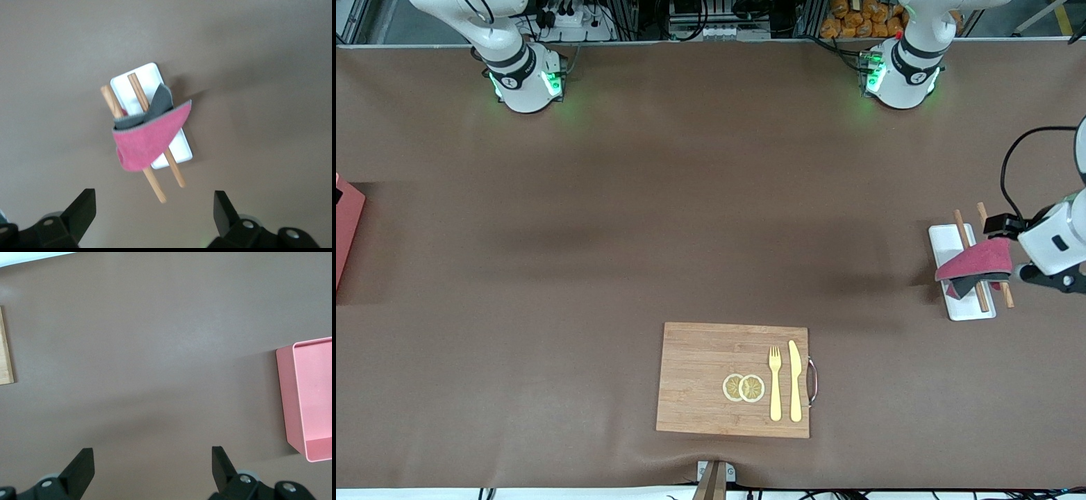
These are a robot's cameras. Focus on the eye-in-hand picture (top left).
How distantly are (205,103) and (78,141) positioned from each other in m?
0.324

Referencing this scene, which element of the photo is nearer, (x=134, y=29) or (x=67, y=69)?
(x=134, y=29)

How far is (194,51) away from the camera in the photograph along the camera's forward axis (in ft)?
1.295

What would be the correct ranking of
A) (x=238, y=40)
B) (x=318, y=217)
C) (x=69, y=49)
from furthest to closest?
(x=318, y=217), (x=69, y=49), (x=238, y=40)

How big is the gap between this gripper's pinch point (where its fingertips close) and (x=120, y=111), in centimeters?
19.6

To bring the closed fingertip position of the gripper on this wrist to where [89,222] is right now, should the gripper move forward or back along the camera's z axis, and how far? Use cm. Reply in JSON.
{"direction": "back", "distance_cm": 2.5}

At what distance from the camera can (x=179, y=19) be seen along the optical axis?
1.227 ft

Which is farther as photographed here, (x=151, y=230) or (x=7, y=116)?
(x=151, y=230)

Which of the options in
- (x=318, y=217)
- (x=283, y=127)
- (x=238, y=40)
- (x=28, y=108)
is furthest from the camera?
(x=318, y=217)

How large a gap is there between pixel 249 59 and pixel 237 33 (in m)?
0.054

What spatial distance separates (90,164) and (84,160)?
1.7 centimetres

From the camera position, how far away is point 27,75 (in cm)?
44.2

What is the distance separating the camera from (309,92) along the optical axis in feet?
1.339

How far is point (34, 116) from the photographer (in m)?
0.481

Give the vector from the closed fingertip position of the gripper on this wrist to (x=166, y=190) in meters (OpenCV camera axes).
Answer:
(0.007, 0.110, 0.378)

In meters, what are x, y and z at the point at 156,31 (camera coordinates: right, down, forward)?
(-0.022, -0.183, 0.386)

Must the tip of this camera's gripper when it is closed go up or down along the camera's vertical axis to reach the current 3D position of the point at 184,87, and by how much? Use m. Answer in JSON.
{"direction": "up", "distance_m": 0.144}

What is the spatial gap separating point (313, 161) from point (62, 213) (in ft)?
1.770

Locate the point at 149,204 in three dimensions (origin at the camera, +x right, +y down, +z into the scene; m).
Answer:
(-0.051, 0.224, 0.568)

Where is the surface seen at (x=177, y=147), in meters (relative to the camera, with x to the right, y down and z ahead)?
(0.023, 0.051, 0.479)

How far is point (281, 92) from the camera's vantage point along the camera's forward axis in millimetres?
413

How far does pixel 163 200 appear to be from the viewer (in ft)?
1.268

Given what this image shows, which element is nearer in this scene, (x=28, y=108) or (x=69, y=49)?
(x=69, y=49)

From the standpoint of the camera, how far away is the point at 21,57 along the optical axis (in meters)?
0.426

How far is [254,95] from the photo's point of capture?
0.420m

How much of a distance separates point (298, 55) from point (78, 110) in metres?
0.478

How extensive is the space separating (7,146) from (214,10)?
1.950 ft
